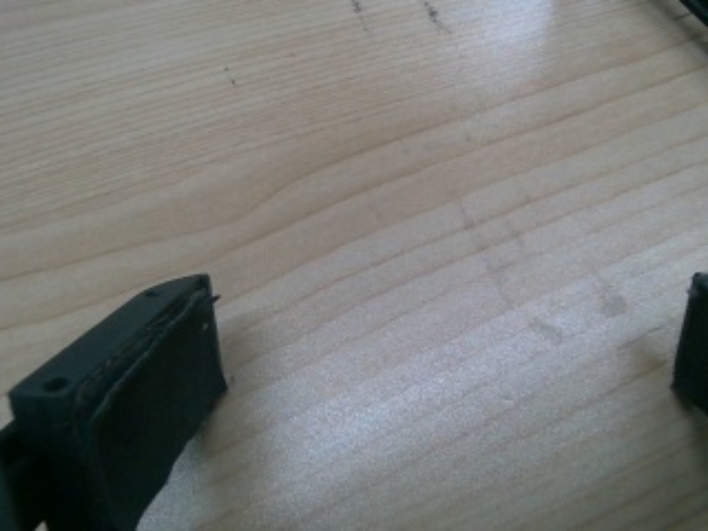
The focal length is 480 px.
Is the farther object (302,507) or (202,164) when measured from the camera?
(202,164)

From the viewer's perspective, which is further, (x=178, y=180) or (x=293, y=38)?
(x=293, y=38)

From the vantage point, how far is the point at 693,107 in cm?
12.2

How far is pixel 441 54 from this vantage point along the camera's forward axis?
0.138m

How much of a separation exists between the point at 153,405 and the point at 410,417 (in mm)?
47

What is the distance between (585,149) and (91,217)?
0.409 ft

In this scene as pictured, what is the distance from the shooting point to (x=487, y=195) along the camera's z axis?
4.53 inches

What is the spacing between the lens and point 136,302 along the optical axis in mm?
77

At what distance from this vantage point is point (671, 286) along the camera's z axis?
0.329 feet

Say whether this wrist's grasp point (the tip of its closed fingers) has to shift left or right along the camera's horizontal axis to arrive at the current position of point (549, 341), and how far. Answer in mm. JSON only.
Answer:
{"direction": "right", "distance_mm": 22}

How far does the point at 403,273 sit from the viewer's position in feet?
0.355

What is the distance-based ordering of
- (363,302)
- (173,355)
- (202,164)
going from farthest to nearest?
(202,164), (363,302), (173,355)

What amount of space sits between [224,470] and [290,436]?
0.54 inches

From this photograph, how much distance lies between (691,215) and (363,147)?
82mm

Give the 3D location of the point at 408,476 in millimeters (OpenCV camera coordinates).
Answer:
(10, 40, 89)

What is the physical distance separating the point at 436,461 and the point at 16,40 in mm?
172

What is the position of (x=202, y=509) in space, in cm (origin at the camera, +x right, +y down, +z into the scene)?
(-2.8, 4.5, 9.1)

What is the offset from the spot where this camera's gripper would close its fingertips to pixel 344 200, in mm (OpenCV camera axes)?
(-21, -24, 6)

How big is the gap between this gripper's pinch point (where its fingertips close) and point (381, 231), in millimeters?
20

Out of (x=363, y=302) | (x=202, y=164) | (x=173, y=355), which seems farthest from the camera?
(x=202, y=164)

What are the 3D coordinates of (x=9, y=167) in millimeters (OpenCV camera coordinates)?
(-89, -26, 132)

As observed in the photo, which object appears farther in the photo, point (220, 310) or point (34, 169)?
point (34, 169)

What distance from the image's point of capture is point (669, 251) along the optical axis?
10.4 cm

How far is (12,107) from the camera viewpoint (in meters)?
0.142

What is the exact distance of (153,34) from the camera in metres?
0.152

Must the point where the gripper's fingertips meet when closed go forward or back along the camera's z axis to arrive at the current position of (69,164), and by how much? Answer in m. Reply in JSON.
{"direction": "forward", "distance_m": 0.019}

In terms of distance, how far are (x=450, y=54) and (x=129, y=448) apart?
0.414ft
